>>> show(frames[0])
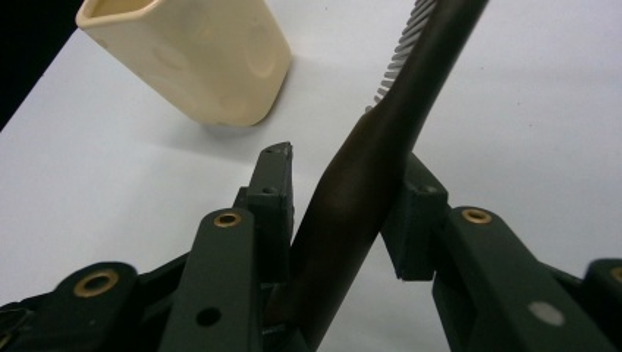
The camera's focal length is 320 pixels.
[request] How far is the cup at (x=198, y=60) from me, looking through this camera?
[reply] 183 mm, roughly.
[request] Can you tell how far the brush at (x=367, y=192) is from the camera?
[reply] I'd estimate 83 mm.
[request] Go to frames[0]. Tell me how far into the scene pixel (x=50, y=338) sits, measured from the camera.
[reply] Roughly 48 mm.
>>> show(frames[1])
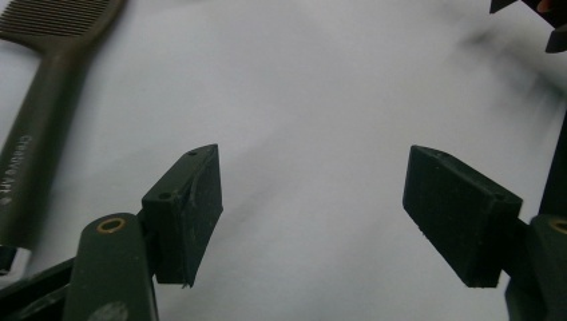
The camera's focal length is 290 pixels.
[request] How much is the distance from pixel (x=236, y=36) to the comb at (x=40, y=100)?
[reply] That's roughly 124 mm.
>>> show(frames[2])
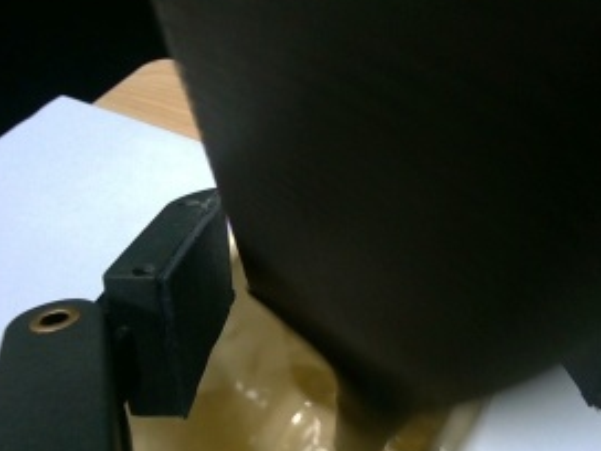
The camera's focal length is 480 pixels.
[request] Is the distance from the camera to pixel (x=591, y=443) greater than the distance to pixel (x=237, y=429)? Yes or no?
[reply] no
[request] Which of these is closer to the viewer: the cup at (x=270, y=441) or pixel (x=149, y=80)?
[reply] The cup at (x=270, y=441).
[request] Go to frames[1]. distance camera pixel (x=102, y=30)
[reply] Roughly 159 mm.
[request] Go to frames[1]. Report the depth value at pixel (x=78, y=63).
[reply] Depth: 142 mm.
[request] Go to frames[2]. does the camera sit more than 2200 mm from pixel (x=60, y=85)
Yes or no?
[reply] no
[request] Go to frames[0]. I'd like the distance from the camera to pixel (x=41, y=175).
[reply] Somewhere near 338 mm.
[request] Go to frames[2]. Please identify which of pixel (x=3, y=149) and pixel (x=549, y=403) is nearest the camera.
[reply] Pixel (x=549, y=403).
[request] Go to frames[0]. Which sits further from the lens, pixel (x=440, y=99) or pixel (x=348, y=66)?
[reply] Pixel (x=348, y=66) is the farther one.
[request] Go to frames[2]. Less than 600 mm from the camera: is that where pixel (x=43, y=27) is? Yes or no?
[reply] no
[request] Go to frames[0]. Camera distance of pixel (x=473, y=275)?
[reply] Roughly 61 mm from the viewpoint.
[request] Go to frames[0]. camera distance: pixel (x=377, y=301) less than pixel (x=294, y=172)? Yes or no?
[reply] yes
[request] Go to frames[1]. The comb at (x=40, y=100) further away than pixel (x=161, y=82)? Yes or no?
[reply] no
